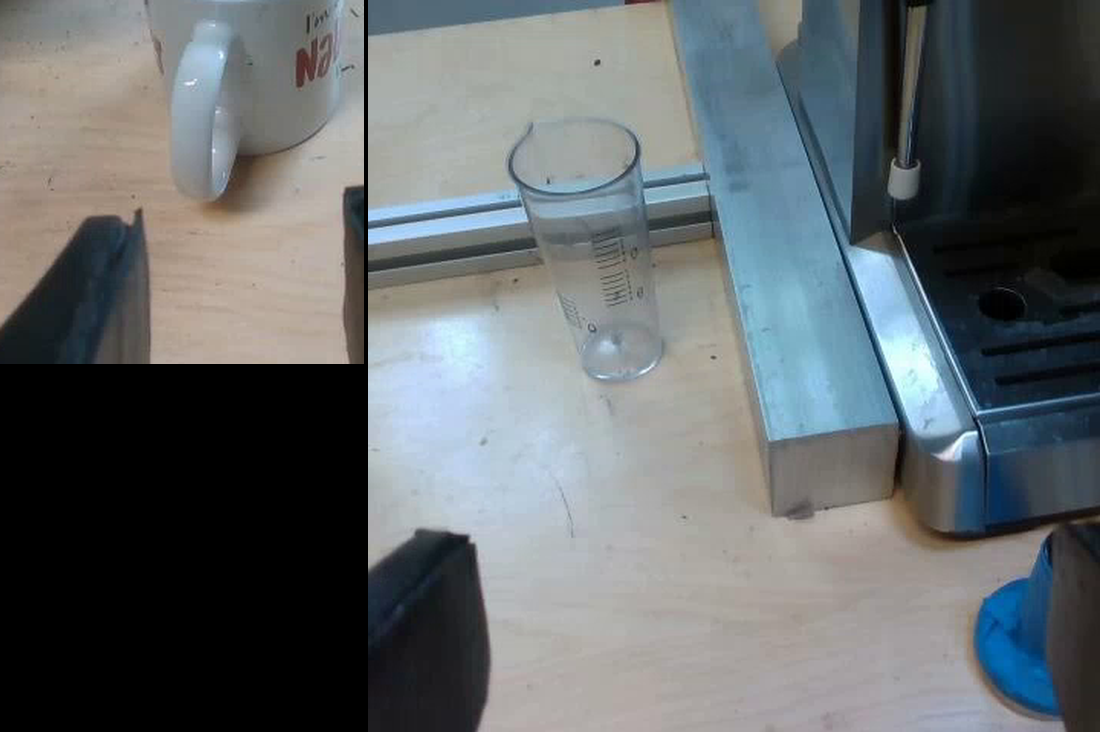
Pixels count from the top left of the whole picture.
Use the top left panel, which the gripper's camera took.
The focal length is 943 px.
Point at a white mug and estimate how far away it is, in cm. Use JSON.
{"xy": [242, 19], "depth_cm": 33.9}
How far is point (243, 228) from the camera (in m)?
0.38
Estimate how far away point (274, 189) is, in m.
0.39
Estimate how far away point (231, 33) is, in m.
0.34
